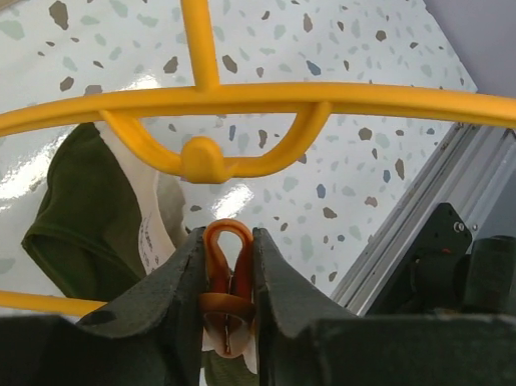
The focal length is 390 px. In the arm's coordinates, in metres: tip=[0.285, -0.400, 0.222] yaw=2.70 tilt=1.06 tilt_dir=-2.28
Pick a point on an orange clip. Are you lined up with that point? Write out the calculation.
Orange clip: pixel (228, 310)
Going straight down, the gripper lands at: (136, 232)
Offset right in the picture ≈ -0.013 m, ignoring height (the point only appears right of the landing spot because of the viewpoint)
Offset up in the picture ≈ -0.023 m
Picture right, in the arm's axes = (cos(yaw), sin(yaw)) = (cos(2.70), sin(2.70)) = (-0.904, 0.427)
Picture up, in the arm's axes = (-sin(yaw), cos(yaw)) = (-0.427, -0.904)
Move = offset right × picture right + offset up × picture up = -0.013 × (-0.904, 0.427) + (-0.023) × (-0.427, -0.904) = (0.022, 0.015) m
Target = tip + move = (0.285, -0.400) + (0.022, 0.015) = (0.307, -0.385) m
Length of the move = √(0.022² + 0.015²) = 0.027 m
Lined up (within 0.02 m)? 0.027 ≥ 0.02, so no
